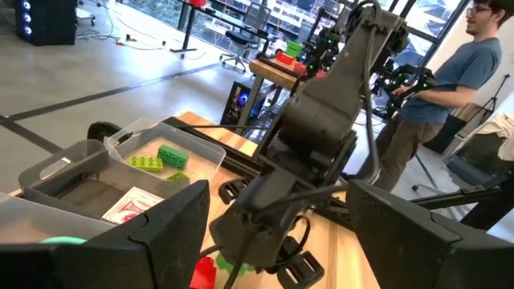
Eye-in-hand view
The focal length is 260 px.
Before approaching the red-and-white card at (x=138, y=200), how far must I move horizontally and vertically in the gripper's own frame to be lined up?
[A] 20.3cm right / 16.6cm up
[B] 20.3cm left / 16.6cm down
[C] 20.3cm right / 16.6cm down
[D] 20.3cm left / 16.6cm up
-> B
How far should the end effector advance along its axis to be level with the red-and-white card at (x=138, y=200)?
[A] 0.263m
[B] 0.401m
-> A
